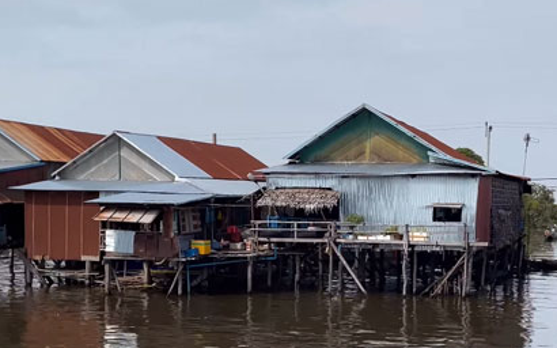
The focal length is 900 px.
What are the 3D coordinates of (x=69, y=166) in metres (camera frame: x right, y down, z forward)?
(-9.18, -0.30, 40.74)

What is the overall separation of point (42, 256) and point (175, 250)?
6374mm

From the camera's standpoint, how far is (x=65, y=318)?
2971 cm

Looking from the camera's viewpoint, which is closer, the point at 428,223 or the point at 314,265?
the point at 428,223

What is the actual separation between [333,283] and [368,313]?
9435 millimetres

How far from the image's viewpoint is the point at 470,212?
3417cm

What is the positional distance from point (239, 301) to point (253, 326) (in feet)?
19.6

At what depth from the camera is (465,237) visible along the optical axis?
110 ft

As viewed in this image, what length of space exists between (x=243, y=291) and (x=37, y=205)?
29.9ft

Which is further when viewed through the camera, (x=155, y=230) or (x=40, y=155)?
(x=40, y=155)

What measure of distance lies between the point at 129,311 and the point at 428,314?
33.3ft

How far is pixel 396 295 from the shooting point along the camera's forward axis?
3537 centimetres

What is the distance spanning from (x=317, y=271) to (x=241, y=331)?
49.2ft

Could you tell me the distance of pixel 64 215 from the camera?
122ft

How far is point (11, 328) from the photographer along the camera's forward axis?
2768cm

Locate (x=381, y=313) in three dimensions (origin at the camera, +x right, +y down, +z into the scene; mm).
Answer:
(3512, 4774, 30564)

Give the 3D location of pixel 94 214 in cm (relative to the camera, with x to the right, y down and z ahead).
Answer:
(-734, 163, 3672)

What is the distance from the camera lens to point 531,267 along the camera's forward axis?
46.8 meters

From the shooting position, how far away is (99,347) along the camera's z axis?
24417 millimetres

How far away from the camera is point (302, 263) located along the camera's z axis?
136 ft
